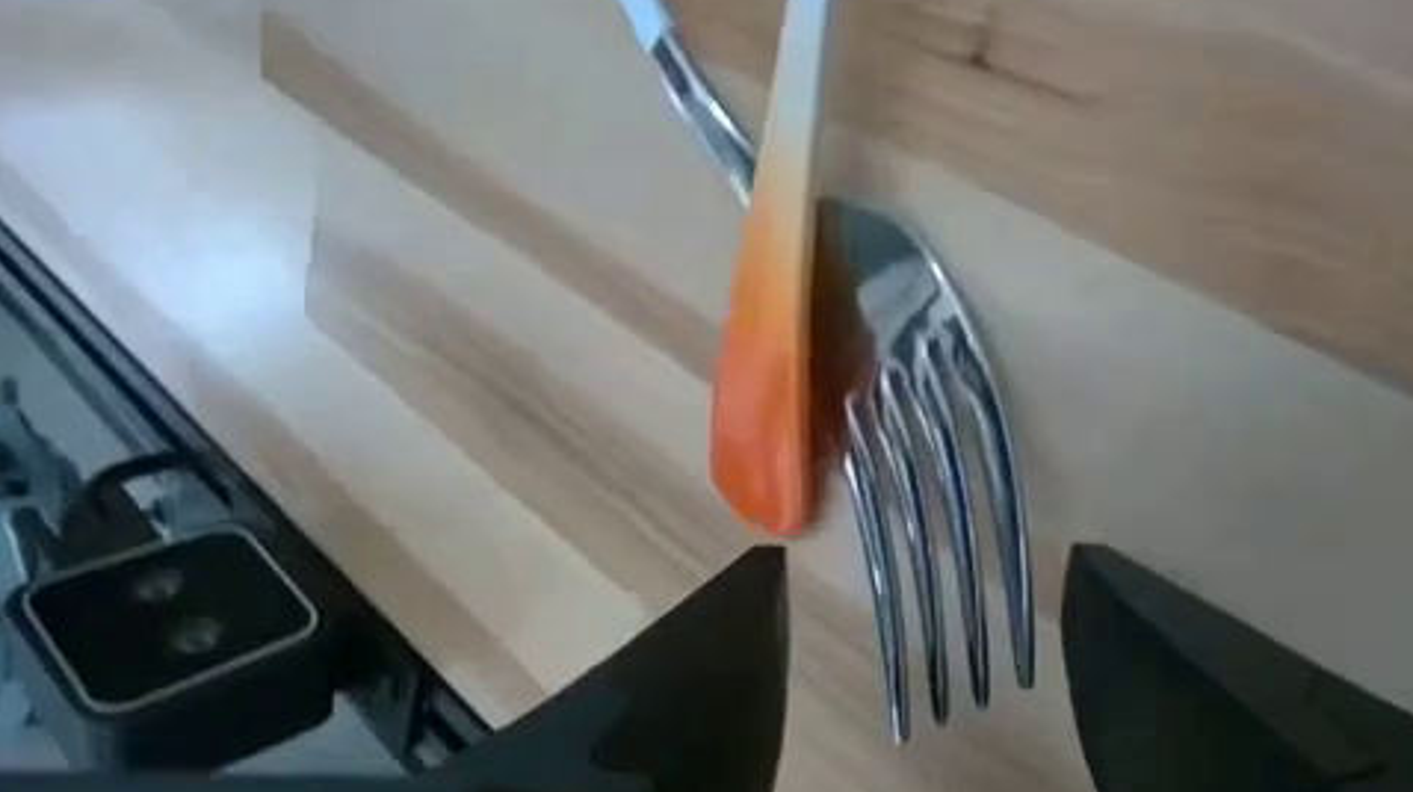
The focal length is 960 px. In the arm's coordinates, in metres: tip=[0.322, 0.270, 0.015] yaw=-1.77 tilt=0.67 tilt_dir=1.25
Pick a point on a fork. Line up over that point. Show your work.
Fork: pixel (926, 370)
Going straight down, the gripper lands at: (984, 543)
Gap right in the picture ≈ -0.009 m
Gap up in the picture ≈ 0.021 m
Picture right, in the arm's axes = (cos(yaw), sin(yaw)) = (cos(-1.77), sin(-1.77)) = (-0.198, -0.980)
Picture up, in the arm's axes = (-sin(yaw), cos(yaw)) = (0.980, -0.198)
Move = gap right × picture right + gap up × picture up = -0.009 × (-0.198, -0.980) + 0.021 × (0.980, -0.198) = (0.022, 0.005) m
New position = tip + move = (0.322, 0.270) + (0.022, 0.005) = (0.344, 0.275) m
Distance to move = √(0.022² + 0.005²) = 0.023 m
Lined up before the move (within 0.02 m)? 0.023 ≥ 0.02, so no
